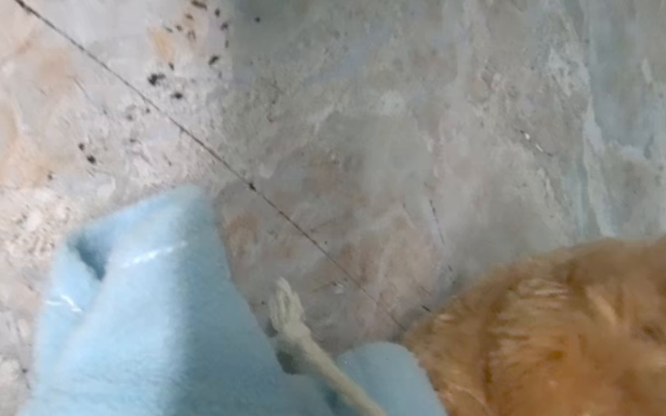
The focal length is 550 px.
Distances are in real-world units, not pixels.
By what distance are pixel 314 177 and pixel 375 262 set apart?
0.036 meters

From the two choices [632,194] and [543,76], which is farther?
[632,194]

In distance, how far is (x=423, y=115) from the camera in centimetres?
20.3

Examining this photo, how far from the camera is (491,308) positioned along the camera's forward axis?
0.467 ft

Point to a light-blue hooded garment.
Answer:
(176, 389)

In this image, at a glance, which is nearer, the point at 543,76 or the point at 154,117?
the point at 154,117

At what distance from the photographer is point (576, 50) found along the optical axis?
0.252 meters

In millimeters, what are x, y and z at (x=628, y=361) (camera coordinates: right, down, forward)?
(56, 30, 123)

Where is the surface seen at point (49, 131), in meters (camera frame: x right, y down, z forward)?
(-0.068, -0.018, 0.125)

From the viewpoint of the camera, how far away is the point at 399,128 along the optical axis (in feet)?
0.644

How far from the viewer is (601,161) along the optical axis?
26.7 centimetres

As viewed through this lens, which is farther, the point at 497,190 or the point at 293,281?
the point at 497,190

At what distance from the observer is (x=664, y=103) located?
294 mm

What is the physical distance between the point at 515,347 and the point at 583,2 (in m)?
0.166

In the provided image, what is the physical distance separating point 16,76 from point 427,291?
0.484 feet

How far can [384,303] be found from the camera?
0.195m

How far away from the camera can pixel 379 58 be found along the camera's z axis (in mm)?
190

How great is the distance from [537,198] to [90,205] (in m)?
0.175
